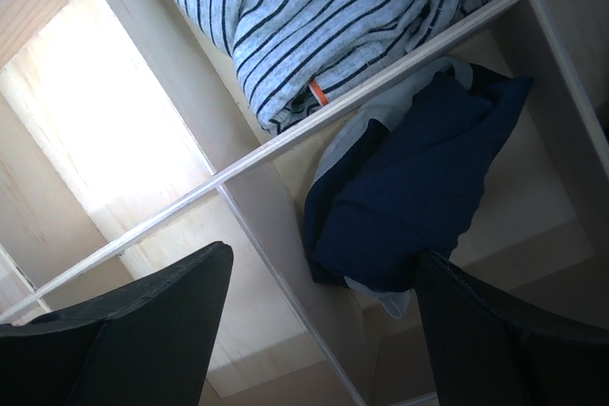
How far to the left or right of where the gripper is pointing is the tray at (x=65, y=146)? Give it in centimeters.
It's 13.5 cm left.
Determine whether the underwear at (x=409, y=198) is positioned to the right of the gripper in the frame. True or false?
true
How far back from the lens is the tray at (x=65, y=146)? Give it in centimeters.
19.2 cm from the camera.
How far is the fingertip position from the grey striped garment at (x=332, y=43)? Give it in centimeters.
Estimated at 7.7 cm.
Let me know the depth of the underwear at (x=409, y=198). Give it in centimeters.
Looks like 12.5 cm.
